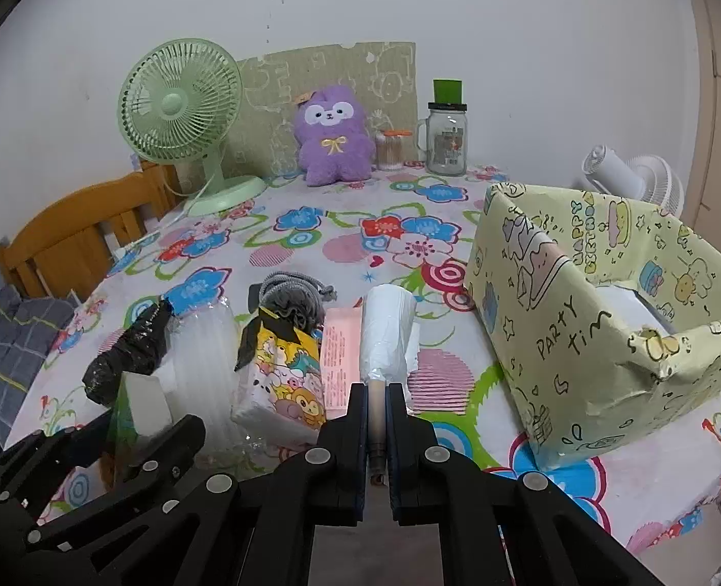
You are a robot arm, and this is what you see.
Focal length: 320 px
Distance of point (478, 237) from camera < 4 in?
no
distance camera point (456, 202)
Around 17 in.
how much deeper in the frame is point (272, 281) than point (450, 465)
6 in.
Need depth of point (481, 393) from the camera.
Close to 7 in.
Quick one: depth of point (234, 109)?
16 in.
